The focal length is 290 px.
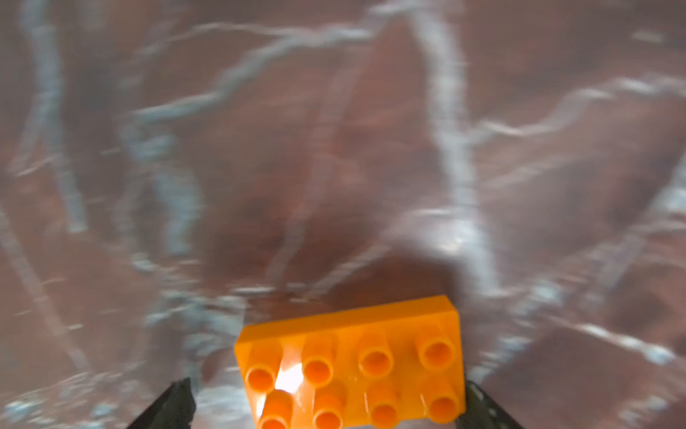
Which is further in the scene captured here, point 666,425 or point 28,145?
point 666,425

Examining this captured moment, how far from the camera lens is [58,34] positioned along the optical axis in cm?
7.3

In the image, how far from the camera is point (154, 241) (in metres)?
0.085

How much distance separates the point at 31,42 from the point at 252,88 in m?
0.060

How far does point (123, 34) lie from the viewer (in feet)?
0.243

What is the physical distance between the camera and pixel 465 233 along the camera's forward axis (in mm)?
87

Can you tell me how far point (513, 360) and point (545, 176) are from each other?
53mm

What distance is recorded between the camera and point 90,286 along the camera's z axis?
8.8cm

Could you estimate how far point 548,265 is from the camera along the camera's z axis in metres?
0.090

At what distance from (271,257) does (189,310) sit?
33mm

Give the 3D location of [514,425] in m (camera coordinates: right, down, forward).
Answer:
(0.042, 0.048, 0.074)

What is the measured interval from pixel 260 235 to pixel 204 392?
0.058m

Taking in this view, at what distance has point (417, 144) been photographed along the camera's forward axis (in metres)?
0.082

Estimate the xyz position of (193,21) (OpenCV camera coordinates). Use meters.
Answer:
(-0.038, -0.045, 0.074)

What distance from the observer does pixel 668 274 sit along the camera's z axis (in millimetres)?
91

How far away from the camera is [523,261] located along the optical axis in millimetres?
89

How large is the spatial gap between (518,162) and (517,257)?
25mm

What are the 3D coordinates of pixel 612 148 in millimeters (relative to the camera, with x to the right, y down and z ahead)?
(69, -16, 83)

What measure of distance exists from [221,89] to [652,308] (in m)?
0.136

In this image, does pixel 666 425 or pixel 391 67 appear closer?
pixel 391 67
